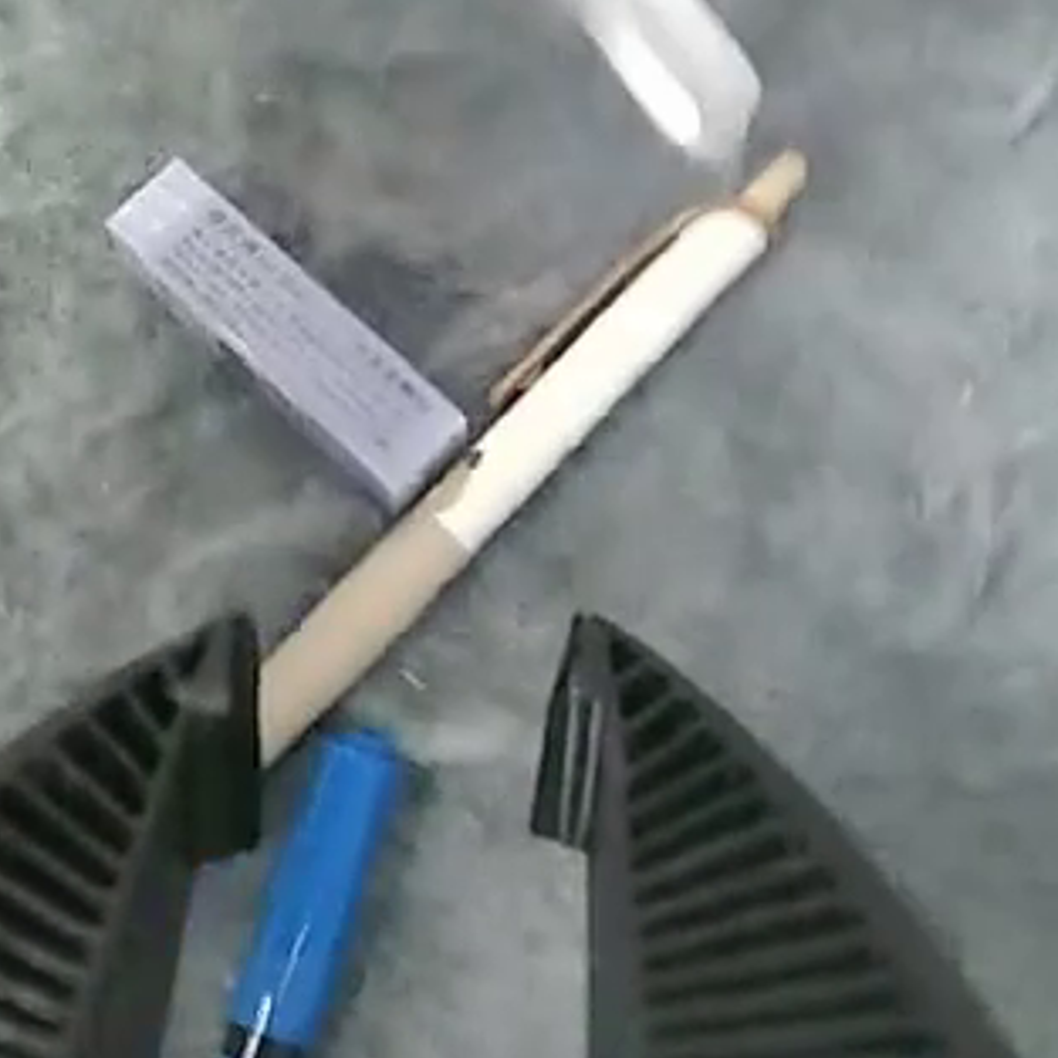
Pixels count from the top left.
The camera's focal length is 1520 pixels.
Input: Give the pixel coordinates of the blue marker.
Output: (285, 941)
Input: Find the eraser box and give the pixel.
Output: (278, 332)
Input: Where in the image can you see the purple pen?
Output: I can't see the purple pen here.
